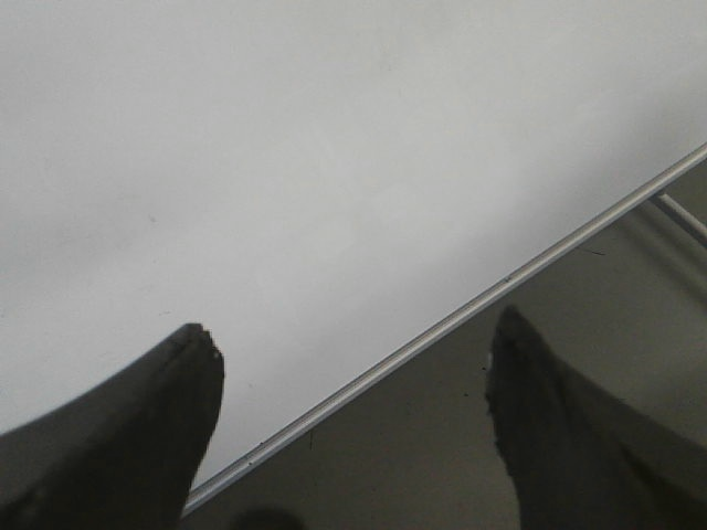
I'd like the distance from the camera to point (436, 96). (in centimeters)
~40.3 centimeters.
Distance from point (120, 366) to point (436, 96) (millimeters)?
~295 millimeters.
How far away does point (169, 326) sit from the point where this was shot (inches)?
~14.9 inches.
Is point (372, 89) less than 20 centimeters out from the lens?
Nope.
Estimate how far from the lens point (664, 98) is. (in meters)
~0.503 meters.
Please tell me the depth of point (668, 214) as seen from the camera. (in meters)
~1.255 meters.
